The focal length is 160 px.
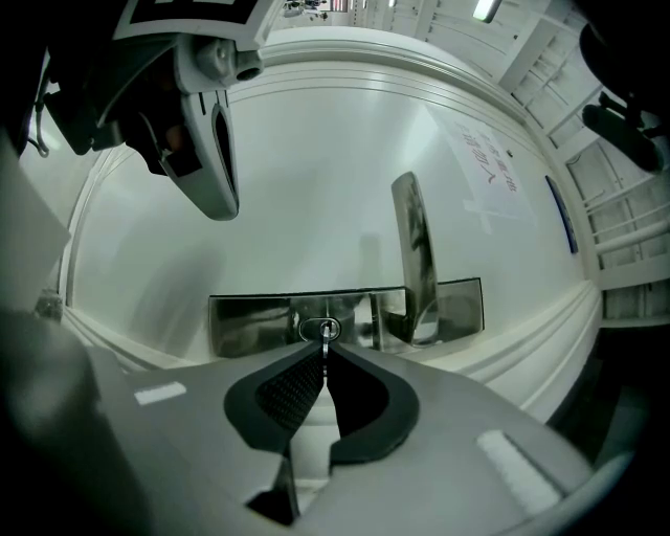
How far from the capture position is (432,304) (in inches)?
3.59

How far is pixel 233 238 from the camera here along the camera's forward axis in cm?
16.6

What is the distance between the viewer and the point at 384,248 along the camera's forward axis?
169 mm

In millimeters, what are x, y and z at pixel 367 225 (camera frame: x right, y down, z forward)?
(39, -45, 174)

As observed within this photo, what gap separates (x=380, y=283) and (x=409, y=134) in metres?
0.260

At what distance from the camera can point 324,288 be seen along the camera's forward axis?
0.519 feet

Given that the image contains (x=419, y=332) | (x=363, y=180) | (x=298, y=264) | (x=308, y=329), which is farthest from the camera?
(x=363, y=180)

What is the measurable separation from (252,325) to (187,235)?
152mm

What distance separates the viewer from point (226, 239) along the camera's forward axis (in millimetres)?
165

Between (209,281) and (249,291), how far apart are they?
54 millimetres

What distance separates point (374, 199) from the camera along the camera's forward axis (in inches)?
7.10

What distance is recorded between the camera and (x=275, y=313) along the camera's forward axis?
14.4 cm

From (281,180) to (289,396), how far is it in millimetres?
214

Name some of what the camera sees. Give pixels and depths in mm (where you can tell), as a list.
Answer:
- small metal key (326, 347)
- lock plate (252, 319): 143 mm
- lever handle (414, 252): 104 mm

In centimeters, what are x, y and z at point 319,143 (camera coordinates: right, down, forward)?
(-2.0, -17.6, 19.6)

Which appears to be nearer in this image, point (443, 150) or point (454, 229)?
point (454, 229)

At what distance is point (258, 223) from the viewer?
170 mm

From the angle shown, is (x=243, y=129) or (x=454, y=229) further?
(x=243, y=129)
